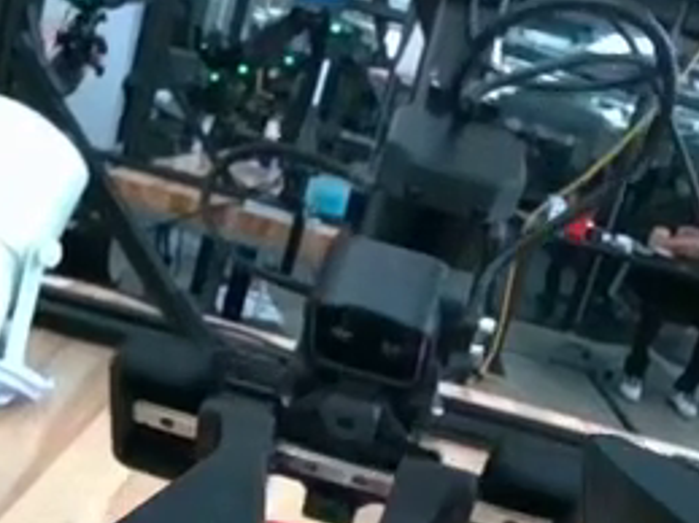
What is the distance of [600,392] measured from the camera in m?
4.056

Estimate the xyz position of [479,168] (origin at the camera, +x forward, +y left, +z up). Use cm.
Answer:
(35.0, -5.1, 3.6)

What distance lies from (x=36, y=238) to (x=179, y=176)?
145.1 cm

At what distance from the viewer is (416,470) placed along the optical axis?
31.4 centimetres

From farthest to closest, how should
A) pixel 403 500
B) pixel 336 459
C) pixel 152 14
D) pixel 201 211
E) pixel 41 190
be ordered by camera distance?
1. pixel 152 14
2. pixel 201 211
3. pixel 41 190
4. pixel 336 459
5. pixel 403 500

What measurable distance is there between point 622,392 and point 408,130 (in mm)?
3979

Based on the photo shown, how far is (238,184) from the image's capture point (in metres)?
1.930

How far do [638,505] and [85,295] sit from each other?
2.667 ft

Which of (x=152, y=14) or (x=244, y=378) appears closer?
(x=244, y=378)

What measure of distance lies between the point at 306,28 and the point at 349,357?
5.931ft

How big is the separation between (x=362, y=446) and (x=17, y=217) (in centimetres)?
33.2

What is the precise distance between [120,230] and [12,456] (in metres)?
0.265

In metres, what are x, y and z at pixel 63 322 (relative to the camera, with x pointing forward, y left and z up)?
(0.776, 0.252, -0.054)

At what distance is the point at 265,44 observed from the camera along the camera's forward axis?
84.41 inches

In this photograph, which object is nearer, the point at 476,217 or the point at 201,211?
the point at 476,217

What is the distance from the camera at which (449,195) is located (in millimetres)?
346

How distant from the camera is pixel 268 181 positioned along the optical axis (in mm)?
1980

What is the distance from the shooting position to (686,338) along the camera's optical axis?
429.4cm

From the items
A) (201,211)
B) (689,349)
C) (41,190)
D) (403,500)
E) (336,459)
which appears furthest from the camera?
(689,349)

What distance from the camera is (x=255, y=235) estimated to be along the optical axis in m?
1.770

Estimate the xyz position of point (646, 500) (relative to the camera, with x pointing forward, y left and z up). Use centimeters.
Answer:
(8.4, -2.9, -2.3)

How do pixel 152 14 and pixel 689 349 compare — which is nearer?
pixel 152 14

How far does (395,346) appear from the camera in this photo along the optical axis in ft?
1.024
